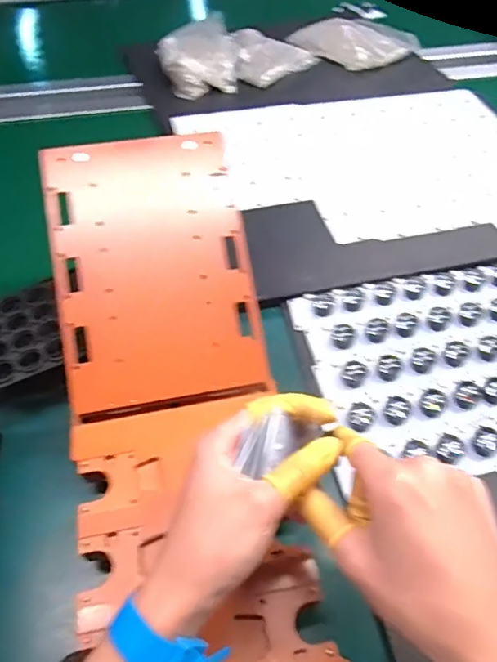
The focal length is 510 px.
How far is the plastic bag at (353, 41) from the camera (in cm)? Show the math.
Edges: (293, 32), (419, 53)
True size ≈ 22.9 cm
Size in pixels = √((419 − 293)² + (53 − 32)²) = 128 px
Distance from the camera = focal length × true size / size in pixels = 510 × 22.9 / 128 = 91.2 cm
